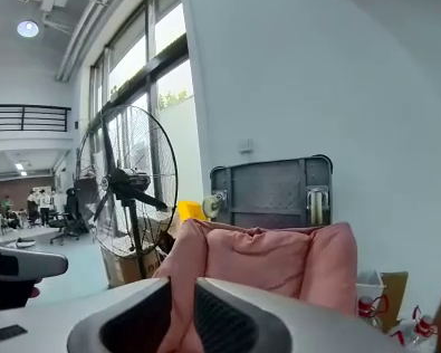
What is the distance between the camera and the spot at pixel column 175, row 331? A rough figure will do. 18 in.
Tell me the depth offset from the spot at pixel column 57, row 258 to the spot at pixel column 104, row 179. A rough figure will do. 24 in.
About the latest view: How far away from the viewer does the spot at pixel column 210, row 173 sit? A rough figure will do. 45 in.
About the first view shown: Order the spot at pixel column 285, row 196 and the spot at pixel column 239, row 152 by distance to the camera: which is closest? The spot at pixel column 285, row 196.
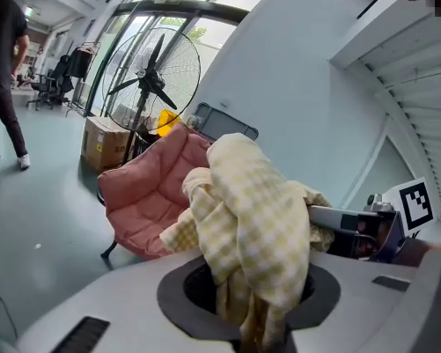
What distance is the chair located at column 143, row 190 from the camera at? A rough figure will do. 29 in.
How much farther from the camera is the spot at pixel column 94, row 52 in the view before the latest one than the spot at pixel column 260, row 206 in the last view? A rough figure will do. 117 in.
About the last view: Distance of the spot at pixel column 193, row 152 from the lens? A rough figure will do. 39 in.
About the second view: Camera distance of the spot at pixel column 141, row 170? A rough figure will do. 29 in.
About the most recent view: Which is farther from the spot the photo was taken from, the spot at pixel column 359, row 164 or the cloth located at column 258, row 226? The spot at pixel column 359, row 164.
